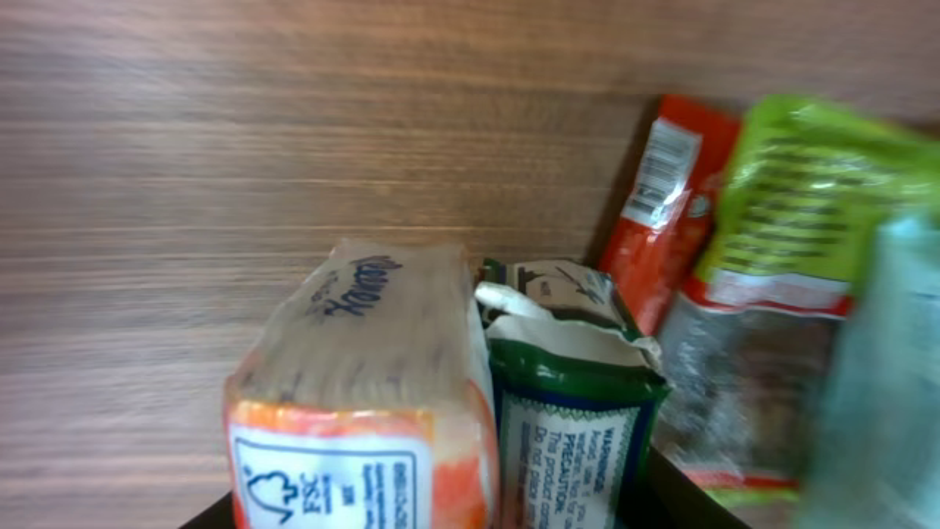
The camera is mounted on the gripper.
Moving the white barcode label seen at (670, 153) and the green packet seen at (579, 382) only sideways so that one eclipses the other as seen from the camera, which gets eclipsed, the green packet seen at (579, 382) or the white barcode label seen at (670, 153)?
the white barcode label

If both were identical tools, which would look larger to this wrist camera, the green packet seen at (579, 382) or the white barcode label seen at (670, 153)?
the green packet

